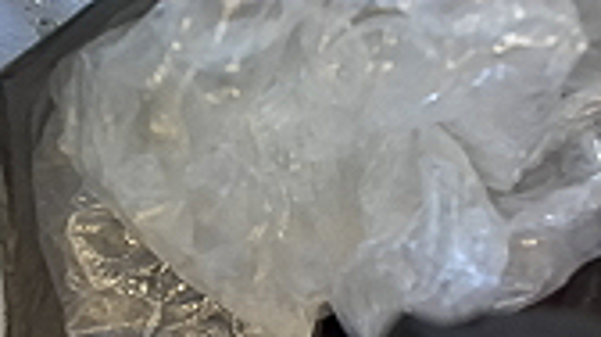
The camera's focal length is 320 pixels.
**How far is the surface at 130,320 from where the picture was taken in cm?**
15.2 cm.

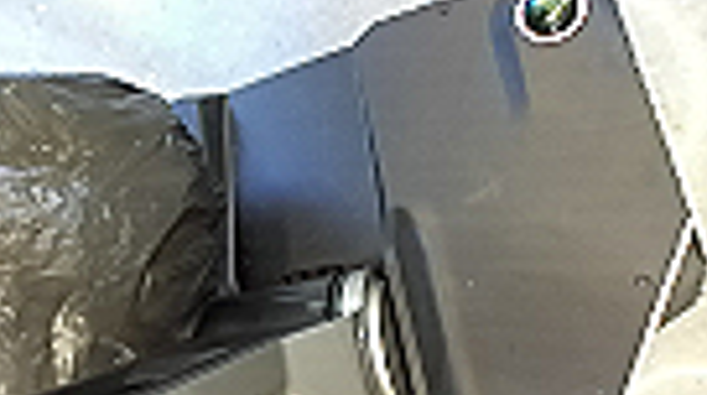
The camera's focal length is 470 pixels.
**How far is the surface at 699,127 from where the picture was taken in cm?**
60.1 cm.

